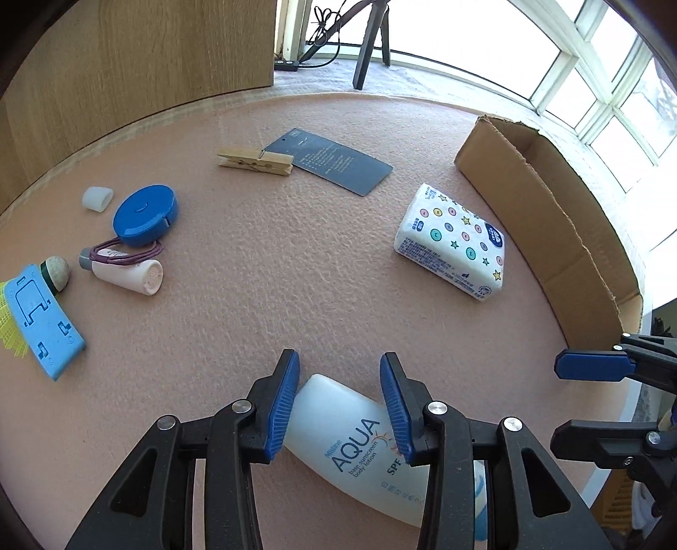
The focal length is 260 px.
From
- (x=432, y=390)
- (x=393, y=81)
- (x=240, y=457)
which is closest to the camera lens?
(x=240, y=457)

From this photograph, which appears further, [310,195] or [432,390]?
[310,195]

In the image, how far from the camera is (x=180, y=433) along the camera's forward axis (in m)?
0.062

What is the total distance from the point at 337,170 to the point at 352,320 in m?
0.119

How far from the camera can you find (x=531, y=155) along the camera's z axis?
0.836ft

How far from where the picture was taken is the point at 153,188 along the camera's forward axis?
141 millimetres

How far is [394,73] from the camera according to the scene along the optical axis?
13.55 inches

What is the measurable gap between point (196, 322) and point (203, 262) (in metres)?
0.037

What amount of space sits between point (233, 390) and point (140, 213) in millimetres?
128

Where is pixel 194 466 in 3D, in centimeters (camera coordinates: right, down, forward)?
(-4.9, 6.0, 6.3)

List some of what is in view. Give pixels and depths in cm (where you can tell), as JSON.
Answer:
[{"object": "blue phone stand", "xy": [42, 322]}, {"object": "small white cap", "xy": [97, 198]}, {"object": "blue tape measure", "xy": [146, 216], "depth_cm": 12.9}, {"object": "white AQUA sunscreen tube", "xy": [356, 440], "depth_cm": 9.6}, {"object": "hair tie", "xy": [127, 259]}, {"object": "wooden board", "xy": [140, 59]}]

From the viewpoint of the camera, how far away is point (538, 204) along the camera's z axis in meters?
0.160

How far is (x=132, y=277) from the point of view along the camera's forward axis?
111 millimetres

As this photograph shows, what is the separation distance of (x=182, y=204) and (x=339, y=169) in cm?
12.2

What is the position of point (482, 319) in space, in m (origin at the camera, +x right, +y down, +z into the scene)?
(0.099, 0.021, 0.160)

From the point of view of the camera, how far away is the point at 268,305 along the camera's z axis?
0.453 ft

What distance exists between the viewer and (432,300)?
0.519 ft

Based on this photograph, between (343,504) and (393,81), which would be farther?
(393,81)
